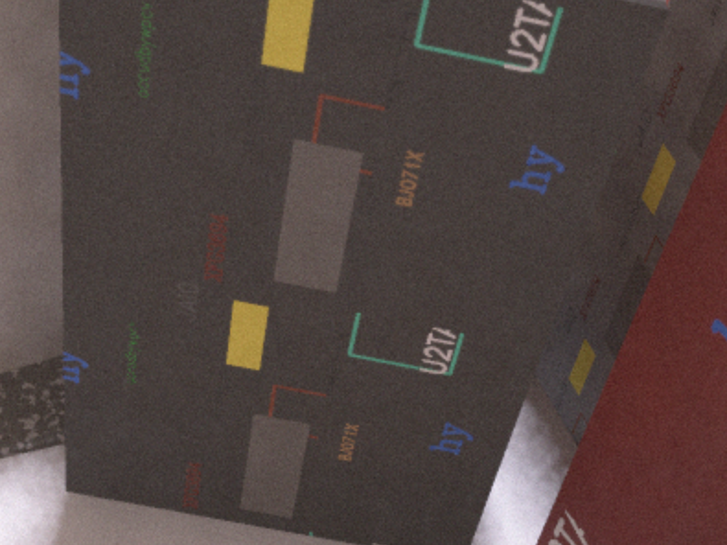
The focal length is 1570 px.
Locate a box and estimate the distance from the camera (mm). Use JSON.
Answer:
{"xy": [334, 146], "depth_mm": 271}

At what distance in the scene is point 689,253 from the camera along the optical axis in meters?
0.276

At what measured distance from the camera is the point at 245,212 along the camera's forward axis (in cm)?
28.6

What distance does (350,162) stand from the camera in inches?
10.74

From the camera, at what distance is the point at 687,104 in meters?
0.315

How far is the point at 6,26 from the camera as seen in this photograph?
30.5cm

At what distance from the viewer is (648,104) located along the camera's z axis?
32.8 cm

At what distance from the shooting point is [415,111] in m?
0.262

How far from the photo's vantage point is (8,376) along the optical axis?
15.07 inches
